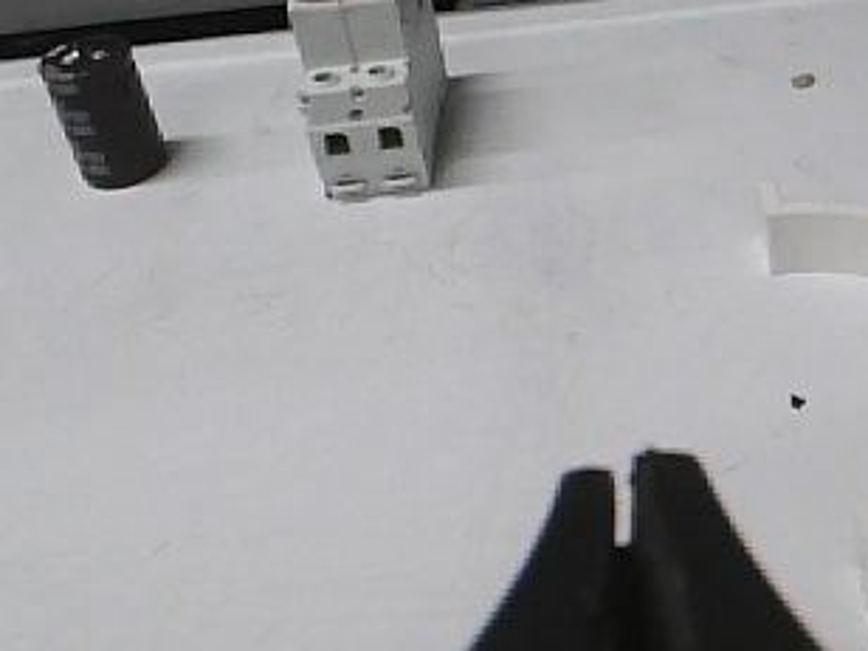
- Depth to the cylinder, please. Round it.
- 0.46 m
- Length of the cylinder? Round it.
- 0.05 m
